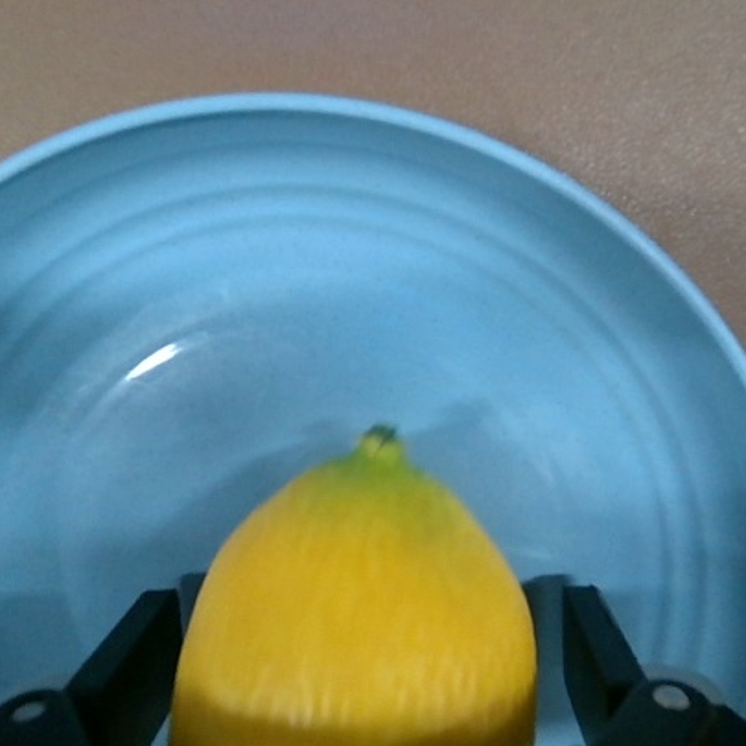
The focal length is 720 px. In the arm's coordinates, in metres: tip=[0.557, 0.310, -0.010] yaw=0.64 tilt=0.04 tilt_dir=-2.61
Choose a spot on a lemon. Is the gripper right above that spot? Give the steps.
Lemon: pixel (354, 619)
Going straight down, the gripper lands at: (373, 603)
Offset right in the picture ≈ 0.004 m
Offset up in the picture ≈ 0.026 m, ignoring height (the point only appears below the landing spot because of the viewpoint)
Picture right, in the arm's axes = (cos(yaw), sin(yaw)) = (cos(0.64), sin(0.64)) = (0.802, 0.597)
Picture up, in the arm's axes = (-sin(yaw), cos(yaw)) = (-0.597, 0.802)
Move = offset right · picture right + offset up · picture up = 0.004 · (0.802, 0.597) + 0.026 · (-0.597, 0.802) = (-0.012, 0.023) m
Target = tip + move = (0.557, 0.310) + (-0.012, 0.023) = (0.545, 0.333) m
Distance to move = √((-0.012)² + 0.023²) = 0.026 m
Lined up (within 0.02 m)? 0.026 ≥ 0.02, so no
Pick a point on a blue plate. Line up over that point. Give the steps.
Blue plate: pixel (288, 268)
Going straight down, the gripper lands at: (373, 603)
Offset right in the picture ≈ -0.014 m
Offset up in the picture ≈ 0.077 m
Picture right, in the arm's axes = (cos(yaw), sin(yaw)) = (cos(0.64), sin(0.64)) = (0.802, 0.597)
Picture up, in the arm's axes = (-sin(yaw), cos(yaw)) = (-0.597, 0.802)
Move = offset right · picture right + offset up · picture up = -0.014 · (0.802, 0.597) + 0.077 · (-0.597, 0.802) = (-0.057, 0.053) m
Target = tip + move = (0.557, 0.310) + (-0.057, 0.053) = (0.500, 0.363) m
Distance to move = √((-0.057)² + 0.053²) = 0.078 m
Lined up to begin with (within 0.02 m)? 0.078 ≥ 0.02, so no
